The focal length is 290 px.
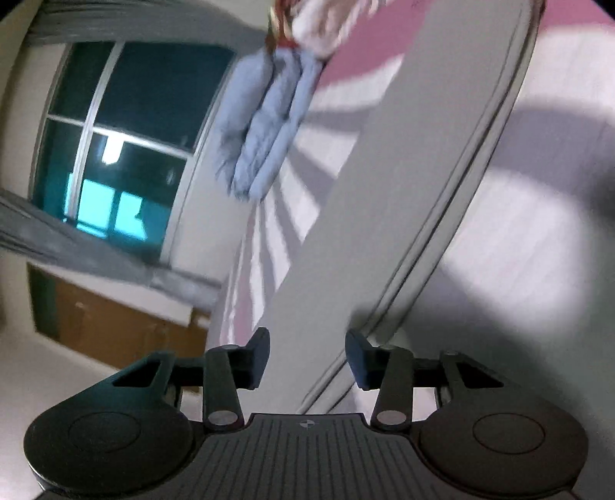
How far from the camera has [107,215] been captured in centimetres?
167.0

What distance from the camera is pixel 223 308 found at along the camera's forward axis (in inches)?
45.25

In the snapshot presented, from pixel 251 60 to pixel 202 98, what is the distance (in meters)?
1.041

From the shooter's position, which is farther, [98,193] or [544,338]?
[98,193]

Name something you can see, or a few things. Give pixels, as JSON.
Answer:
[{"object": "pants", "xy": [404, 184]}]

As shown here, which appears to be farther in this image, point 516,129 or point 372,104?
point 372,104

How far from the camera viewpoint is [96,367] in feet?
6.622

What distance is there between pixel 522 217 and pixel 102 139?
2.173m

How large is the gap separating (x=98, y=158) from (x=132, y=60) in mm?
712

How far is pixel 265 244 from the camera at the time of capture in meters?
0.625

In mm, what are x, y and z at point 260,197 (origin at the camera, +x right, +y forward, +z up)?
(-150, 897, 221)

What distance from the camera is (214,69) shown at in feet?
4.652

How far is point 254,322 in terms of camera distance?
1.689 ft

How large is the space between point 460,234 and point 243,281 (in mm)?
659

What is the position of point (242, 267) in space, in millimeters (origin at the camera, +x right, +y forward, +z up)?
(-194, 849, -1)

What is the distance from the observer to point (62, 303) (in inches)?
68.67

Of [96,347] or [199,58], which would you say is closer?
[199,58]

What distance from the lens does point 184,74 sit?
54.88 inches
